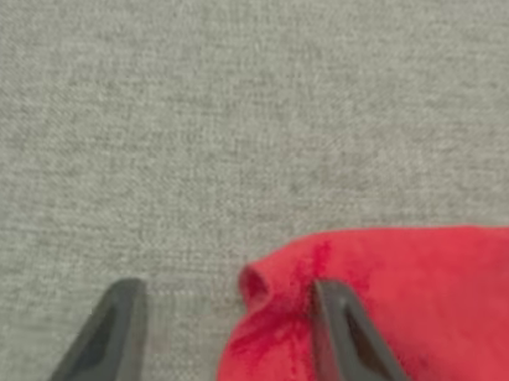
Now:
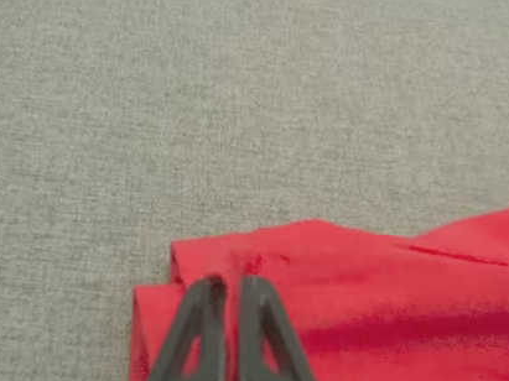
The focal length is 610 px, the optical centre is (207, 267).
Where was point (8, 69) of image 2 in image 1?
[13, 138]
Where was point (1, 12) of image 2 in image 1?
[5, 17]
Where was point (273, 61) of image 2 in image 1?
[462, 72]
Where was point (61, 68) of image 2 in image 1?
[103, 126]
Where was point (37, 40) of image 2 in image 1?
[63, 68]
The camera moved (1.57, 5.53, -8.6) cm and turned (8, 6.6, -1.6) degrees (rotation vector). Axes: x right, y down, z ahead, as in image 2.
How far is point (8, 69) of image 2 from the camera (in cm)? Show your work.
Same point in image 1: (13, 138)
Lens distortion: small
Without the rotation = (13, 138) rotated by (-8, -6.6, 1.6) degrees = (-60, 215)
Parallax in y = 215 − 69 = 146 px
Pixels from centre = 215 − 267 = -52 px
Depth = (focal length × move down − pixels from centre × move ahead) ÷ parallax = (610 × 5.53 − (-52) × (-8.6)) ÷ 146 = (3373.3 − 447.2) ÷ 146 = 2926.1 ÷ 146 = 20.0 cm
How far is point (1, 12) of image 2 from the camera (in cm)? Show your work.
Same point in image 1: (5, 17)
Lens distortion: small
Without the rotation = (5, 17) rotated by (-8, -6.6, 1.6) degrees = (-59, 97)
Parallax in y = 97 − 12 = 85 px
Pixels from centre = 97 − 267 = -170 px
Depth = (focal length × move down − pixels from centre × move ahead) ÷ parallax = (610 × 5.53 − (-170) × (-8.6)) ÷ 85 = (3373.3 − 1462) ÷ 85 = 1911.3 ÷ 85 = 22.5 cm
